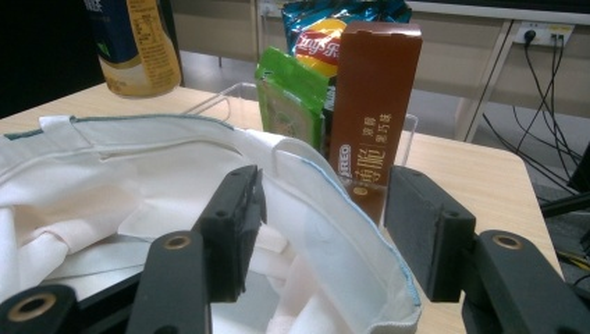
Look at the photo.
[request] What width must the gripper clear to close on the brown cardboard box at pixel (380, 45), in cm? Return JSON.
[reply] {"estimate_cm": 5.3}
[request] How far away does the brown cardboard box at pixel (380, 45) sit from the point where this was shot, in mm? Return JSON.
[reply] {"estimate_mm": 198}
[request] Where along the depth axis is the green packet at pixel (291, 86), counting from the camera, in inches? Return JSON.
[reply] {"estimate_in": 10.3}
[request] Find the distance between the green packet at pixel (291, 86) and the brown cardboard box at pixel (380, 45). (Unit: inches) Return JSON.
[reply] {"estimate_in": 3.4}
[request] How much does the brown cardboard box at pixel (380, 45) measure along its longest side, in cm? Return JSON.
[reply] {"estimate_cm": 13.1}
